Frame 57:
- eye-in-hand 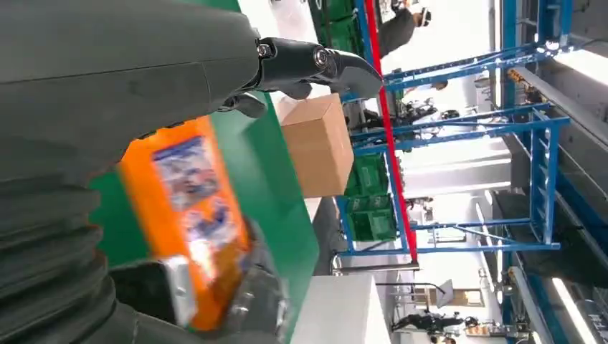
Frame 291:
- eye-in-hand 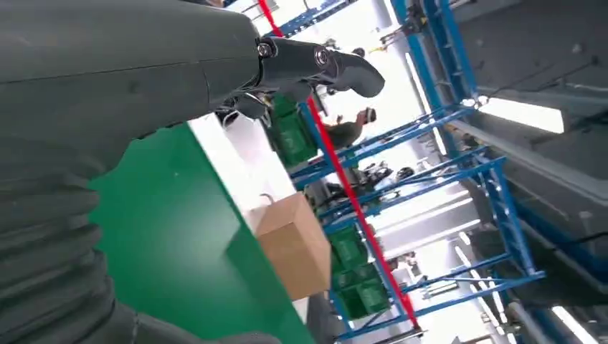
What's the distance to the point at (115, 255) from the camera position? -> 0.38 m.
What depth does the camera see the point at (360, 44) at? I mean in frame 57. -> 2.14 m.
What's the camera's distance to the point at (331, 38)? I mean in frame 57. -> 2.11 m.
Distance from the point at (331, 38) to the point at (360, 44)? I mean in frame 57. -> 0.21 m.
